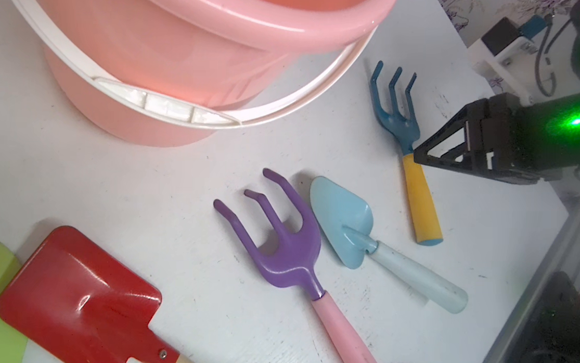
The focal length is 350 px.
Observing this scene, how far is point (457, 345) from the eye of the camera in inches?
16.56

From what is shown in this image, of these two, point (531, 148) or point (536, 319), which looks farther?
point (536, 319)

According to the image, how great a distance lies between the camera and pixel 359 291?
0.363 meters

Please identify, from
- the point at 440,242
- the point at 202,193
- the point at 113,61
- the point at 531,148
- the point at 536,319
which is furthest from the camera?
the point at 536,319

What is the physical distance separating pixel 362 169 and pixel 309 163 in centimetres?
7.5

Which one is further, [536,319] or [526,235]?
[526,235]

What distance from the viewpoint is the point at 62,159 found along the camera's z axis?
0.768 ft

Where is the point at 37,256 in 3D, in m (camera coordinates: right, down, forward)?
(-0.162, 0.045, 0.197)

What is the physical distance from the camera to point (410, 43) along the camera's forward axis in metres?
0.576

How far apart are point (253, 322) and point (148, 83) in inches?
7.80

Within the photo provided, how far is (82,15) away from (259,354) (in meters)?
0.253

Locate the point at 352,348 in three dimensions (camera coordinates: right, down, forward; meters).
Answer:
(0.050, 0.132, 0.312)

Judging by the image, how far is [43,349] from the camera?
0.194m

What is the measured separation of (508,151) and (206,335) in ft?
0.988

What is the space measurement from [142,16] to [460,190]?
48.2 cm

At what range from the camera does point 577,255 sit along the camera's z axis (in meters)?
0.639

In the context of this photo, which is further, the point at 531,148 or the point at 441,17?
the point at 441,17

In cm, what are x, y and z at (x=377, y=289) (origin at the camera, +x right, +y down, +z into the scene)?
(8.4, 10.3, 38.0)

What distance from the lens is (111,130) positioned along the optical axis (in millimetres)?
247

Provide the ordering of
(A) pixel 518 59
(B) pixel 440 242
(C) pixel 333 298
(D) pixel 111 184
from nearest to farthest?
(D) pixel 111 184
(C) pixel 333 298
(A) pixel 518 59
(B) pixel 440 242

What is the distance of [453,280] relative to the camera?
45.2 cm

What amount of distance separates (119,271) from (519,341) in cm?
47.7

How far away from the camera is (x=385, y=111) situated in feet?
1.547
